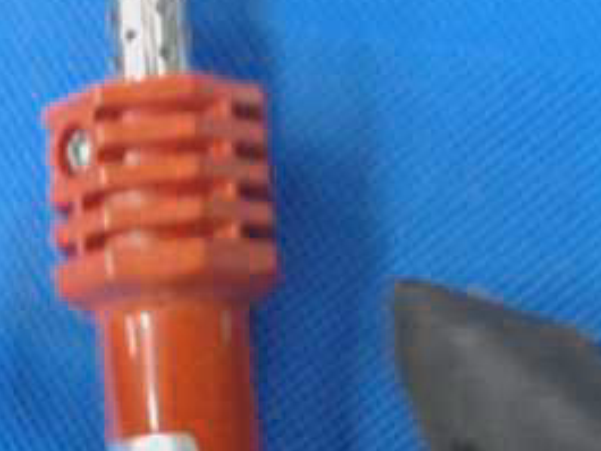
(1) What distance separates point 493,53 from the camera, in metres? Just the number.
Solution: 0.175
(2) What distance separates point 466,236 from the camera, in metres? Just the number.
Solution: 0.170
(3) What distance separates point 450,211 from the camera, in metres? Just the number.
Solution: 0.170
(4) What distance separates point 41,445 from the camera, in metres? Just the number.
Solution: 0.165
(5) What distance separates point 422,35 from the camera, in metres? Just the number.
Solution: 0.175
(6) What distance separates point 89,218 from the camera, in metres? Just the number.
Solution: 0.140
